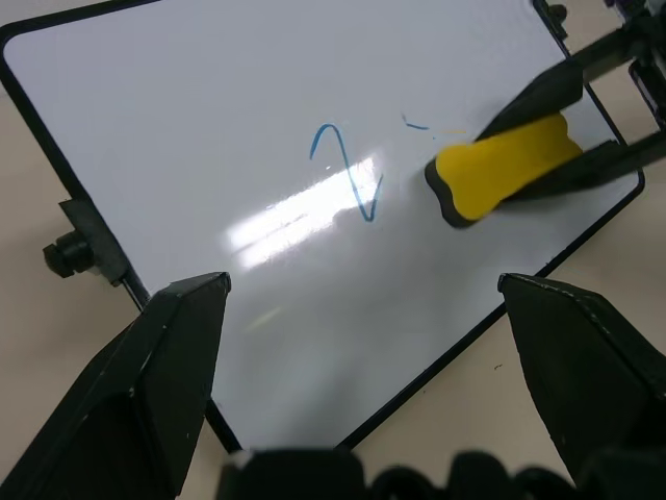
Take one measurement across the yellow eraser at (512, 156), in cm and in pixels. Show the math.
Real span ≈ 6.8 cm
Edge pixels: (438, 196), (566, 128)
Span in the image = √((566 - 438)² + (196 - 128)²) = 145 px
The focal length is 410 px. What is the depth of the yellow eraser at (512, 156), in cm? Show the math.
Depth = focal length × real span / span in the image = 410 × 6.8 / 145 = 19.2 cm
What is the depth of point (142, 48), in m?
0.162
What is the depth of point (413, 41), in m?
0.213
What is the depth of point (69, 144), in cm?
14.6
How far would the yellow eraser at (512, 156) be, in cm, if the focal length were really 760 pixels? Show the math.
Depth = focal length × real span / span in the image = 760 × 6.8 / 145 = 35.6 cm
